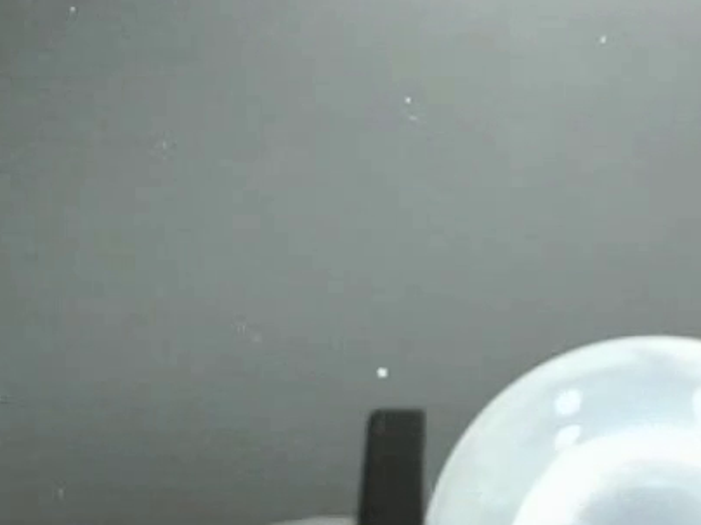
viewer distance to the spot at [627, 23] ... 13.6 in
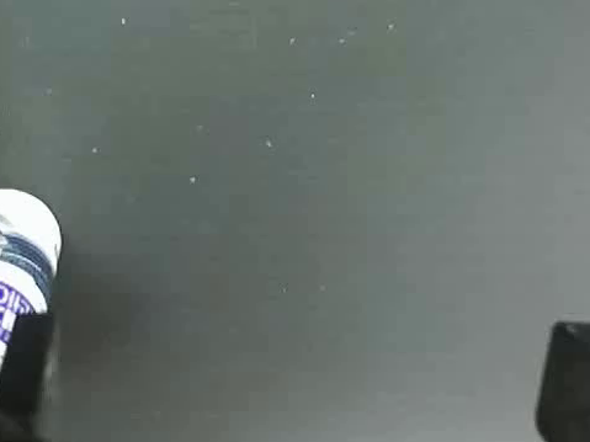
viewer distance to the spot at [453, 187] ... 20.9 in
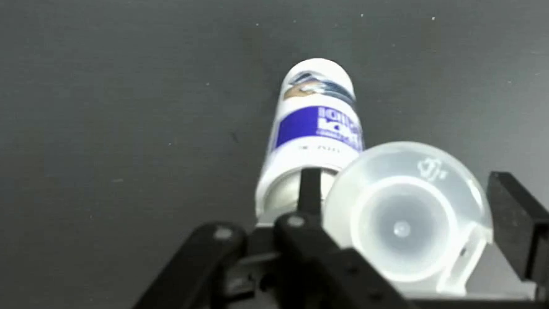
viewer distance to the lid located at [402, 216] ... 6.3 in
